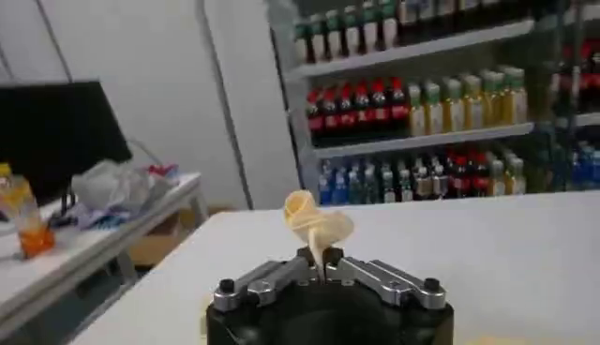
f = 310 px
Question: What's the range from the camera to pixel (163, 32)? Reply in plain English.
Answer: Pixel (163, 32) sits about 2.03 m away.

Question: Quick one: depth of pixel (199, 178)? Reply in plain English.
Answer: 1.14 m.

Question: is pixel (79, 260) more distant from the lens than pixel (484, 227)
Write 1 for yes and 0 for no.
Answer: 1

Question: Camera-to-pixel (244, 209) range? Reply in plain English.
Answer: It's roughly 2.31 m from the lens.

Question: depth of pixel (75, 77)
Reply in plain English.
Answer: It's 2.33 m away.

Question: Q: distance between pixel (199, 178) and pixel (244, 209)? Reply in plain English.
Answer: About 1.20 m, straight-line.

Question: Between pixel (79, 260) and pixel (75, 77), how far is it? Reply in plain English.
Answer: roughly 2.26 m

